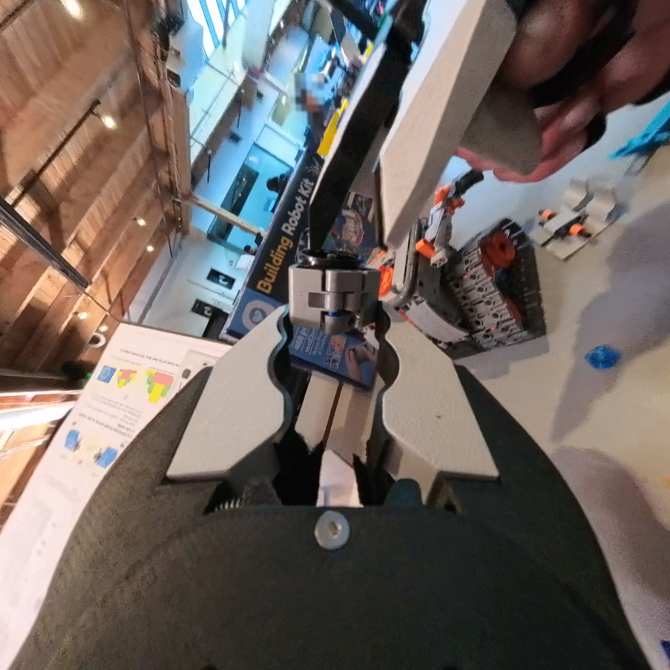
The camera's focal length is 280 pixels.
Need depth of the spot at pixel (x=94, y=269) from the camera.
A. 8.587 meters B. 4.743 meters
B.

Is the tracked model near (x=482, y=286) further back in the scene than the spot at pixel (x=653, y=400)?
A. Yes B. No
A.

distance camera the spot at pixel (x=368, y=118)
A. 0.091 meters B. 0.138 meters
B.

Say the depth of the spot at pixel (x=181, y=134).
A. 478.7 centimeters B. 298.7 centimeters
A.

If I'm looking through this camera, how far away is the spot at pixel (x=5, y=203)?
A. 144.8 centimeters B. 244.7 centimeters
B.

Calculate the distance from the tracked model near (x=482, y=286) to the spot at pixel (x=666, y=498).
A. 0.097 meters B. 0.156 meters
B.

